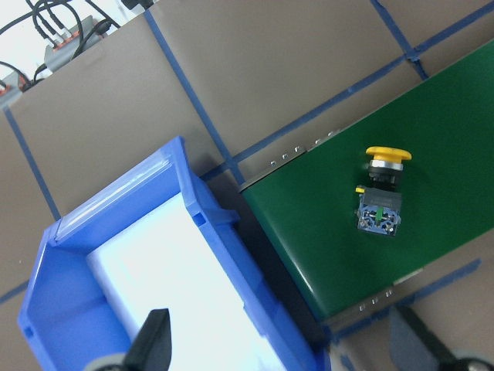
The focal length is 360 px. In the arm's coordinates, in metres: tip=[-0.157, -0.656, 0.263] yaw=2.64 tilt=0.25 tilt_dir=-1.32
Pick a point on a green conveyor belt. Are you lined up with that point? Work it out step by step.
Green conveyor belt: pixel (304, 204)
Going straight down, the gripper lands at: (295, 259)
Offset right in the image ≈ 0.010 m
Offset up in the image ≈ 0.053 m
Image right, in the arm's axes = (cos(yaw), sin(yaw)) = (cos(2.64), sin(2.64)) = (-0.877, 0.481)
Image up, in the arm's axes = (-sin(yaw), cos(yaw)) = (-0.481, -0.877)
Move = offset right × image right + offset up × image up = 0.010 × (-0.877, 0.481) + 0.053 × (-0.481, -0.877) = (-0.034, -0.042) m
Goal = tip + move = (-0.157, -0.656) + (-0.034, -0.042) = (-0.191, -0.698) m
Distance to move = √((-0.034)² + (-0.042)²) = 0.054 m
Lined up (within 0.02 m)? 0.054 ≥ 0.02, so no
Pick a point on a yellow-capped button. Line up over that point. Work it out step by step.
Yellow-capped button: pixel (384, 154)
Going straight down, the gripper lands at: (295, 259)
Offset right in the image ≈ 0.086 m
Offset up in the image ≈ 0.099 m
Image right, in the arm's axes = (cos(yaw), sin(yaw)) = (cos(2.64), sin(2.64)) = (-0.877, 0.481)
Image up, in the arm's axes = (-sin(yaw), cos(yaw)) = (-0.481, -0.877)
Move = offset right × image right + offset up × image up = 0.086 × (-0.877, 0.481) + 0.099 × (-0.481, -0.877) = (-0.123, -0.045) m
Goal = tip + move = (-0.157, -0.656) + (-0.123, -0.045) = (-0.280, -0.701) m
Distance to move = √((-0.123)² + (-0.045)²) = 0.131 m
Lined up before moving (within 0.02 m)? 0.131 ≥ 0.02, so no
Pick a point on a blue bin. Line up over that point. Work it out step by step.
Blue bin: pixel (71, 326)
Going straight down, the gripper lands at: (295, 259)
Offset right in the image ≈ -0.222 m
Offset up in the image ≈ -0.066 m
Image right, in the arm's axes = (cos(yaw), sin(yaw)) = (cos(2.64), sin(2.64)) = (-0.877, 0.481)
Image up, in the arm's axes = (-sin(yaw), cos(yaw)) = (-0.481, -0.877)
Move = offset right × image right + offset up × image up = -0.222 × (-0.877, 0.481) + (-0.066) × (-0.481, -0.877) = (0.226, -0.049) m
Goal = tip + move = (-0.157, -0.656) + (0.226, -0.049) = (0.069, -0.705) m
Distance to move = √(0.226² + (-0.049)²) = 0.231 m
Lined up before moving (within 0.02 m)? 0.231 ≥ 0.02, so no
